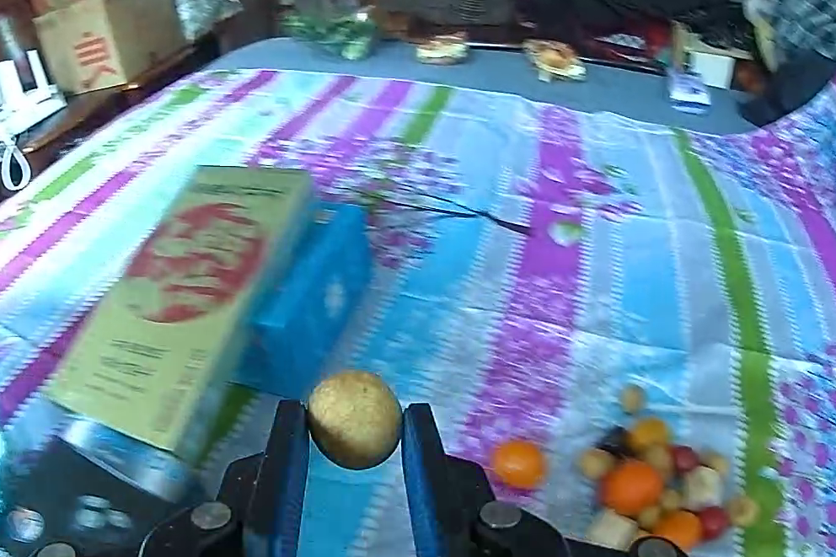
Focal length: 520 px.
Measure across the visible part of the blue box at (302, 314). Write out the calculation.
Real span ≈ 18.8 cm
Opposite edges: (262, 393), (358, 206)
Span in pixels = √((358 − 262)² + (393 − 206)²) = 210 px
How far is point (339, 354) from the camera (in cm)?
44.9
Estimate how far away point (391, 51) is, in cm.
110.7
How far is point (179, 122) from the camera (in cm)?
88.3
